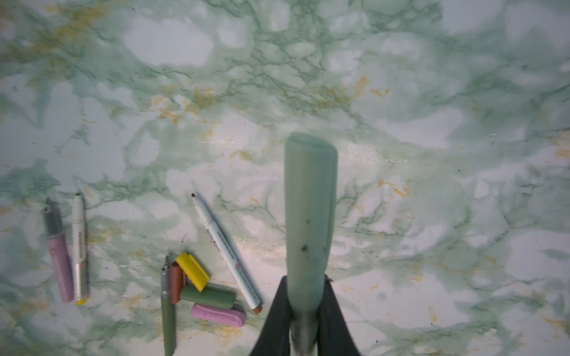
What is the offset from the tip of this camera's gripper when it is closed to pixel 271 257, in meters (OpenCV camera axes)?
(-0.029, 0.030, 0.105)

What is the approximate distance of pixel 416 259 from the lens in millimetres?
180

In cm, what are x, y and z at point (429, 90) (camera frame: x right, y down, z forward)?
(10.0, -6.1, 15.6)

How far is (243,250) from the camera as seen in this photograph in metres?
0.202

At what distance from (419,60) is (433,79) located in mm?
17

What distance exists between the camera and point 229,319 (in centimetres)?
20.6

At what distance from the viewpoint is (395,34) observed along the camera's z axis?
0.152m

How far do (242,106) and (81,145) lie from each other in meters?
0.180

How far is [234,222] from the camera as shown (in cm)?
19.8

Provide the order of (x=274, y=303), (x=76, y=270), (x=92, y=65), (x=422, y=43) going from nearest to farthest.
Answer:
(x=274, y=303) → (x=422, y=43) → (x=92, y=65) → (x=76, y=270)

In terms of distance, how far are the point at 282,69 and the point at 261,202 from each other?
0.113m

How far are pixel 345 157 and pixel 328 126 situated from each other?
0.097 feet

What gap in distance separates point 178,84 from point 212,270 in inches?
7.01

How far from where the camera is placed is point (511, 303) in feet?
0.579

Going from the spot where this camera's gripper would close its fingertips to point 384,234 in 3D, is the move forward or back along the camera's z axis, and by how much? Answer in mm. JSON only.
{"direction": "forward", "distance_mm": 86}

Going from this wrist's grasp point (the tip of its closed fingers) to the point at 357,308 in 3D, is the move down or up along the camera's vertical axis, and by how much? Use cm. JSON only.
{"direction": "down", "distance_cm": 7.6}

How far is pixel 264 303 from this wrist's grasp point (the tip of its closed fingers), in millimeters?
147

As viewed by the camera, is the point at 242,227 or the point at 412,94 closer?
the point at 412,94

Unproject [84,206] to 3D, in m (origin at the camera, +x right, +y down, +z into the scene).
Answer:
(-0.239, 0.035, 0.218)

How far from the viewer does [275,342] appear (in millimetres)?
57

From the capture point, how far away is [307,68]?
16.4cm

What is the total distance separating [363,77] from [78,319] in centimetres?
42.0

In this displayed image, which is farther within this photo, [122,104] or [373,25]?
[122,104]

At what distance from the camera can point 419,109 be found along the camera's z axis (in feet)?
0.521

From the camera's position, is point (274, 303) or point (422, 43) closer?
point (274, 303)

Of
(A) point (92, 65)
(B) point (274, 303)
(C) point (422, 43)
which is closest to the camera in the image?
(B) point (274, 303)

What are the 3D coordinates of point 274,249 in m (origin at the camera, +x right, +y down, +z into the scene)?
(-0.026, 0.071, 0.197)
